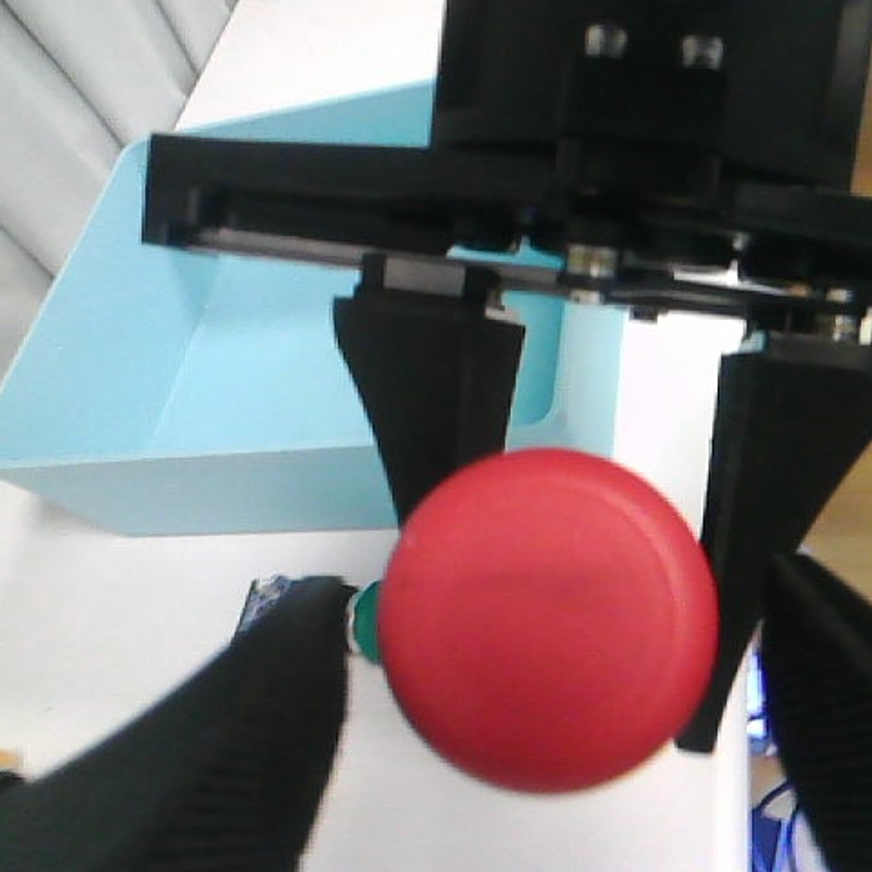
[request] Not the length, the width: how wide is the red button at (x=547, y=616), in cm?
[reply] approximately 3.7 centimeters
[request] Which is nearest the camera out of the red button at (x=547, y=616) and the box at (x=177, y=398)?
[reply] the red button
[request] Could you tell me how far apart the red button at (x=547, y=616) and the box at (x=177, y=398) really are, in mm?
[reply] approximately 527 millimeters
